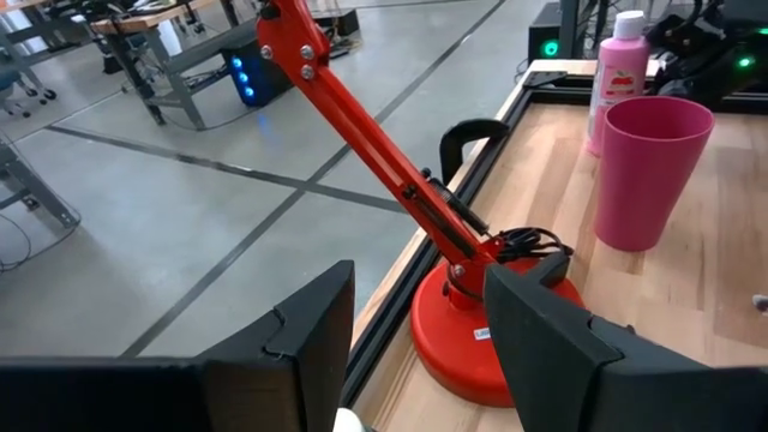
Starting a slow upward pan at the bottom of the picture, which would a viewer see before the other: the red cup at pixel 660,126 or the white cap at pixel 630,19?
the red cup
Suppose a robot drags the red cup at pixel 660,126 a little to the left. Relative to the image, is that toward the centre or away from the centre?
toward the centre
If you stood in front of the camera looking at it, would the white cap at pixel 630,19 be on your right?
no
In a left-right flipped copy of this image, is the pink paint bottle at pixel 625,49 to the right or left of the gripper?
left
